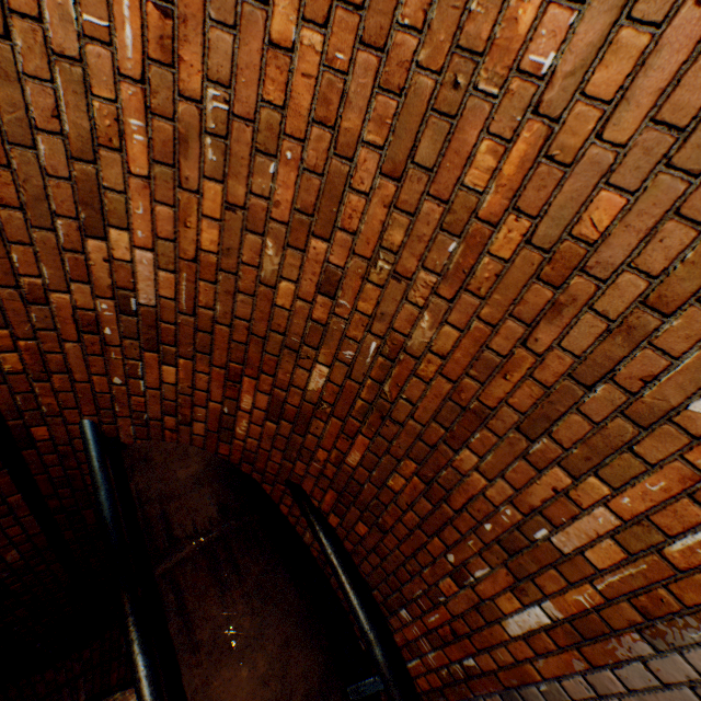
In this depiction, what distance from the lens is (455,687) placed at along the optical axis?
2.12 metres

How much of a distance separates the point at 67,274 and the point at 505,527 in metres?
2.29

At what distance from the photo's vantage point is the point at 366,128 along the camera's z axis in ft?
3.89

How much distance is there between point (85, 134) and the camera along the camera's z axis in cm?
126

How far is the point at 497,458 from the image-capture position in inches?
59.6

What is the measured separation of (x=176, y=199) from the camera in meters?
1.43

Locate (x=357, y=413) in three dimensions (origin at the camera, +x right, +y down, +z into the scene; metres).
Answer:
(0.04, 0.34, 1.91)

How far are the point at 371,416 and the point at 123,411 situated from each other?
5.30 feet

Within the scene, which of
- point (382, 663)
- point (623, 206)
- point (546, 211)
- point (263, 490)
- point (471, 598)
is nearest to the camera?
point (623, 206)

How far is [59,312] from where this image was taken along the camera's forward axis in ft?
5.62

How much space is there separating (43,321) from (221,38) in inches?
59.7

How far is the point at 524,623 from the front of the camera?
64.5 inches

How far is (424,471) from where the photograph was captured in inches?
71.7

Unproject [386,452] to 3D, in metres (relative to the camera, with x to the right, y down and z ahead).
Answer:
(0.20, 0.57, 1.93)

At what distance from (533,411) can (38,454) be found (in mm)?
2961

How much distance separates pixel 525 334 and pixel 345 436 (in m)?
1.16

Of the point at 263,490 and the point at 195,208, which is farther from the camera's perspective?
the point at 263,490

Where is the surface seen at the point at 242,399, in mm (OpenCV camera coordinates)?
(-663, 299, 2152)

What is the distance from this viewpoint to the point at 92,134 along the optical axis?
1.27 meters

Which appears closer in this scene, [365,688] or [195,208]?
[195,208]

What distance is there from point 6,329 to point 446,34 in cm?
221

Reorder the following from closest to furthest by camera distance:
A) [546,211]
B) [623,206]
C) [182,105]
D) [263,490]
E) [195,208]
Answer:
[623,206], [546,211], [182,105], [195,208], [263,490]

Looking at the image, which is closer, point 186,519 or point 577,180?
point 577,180
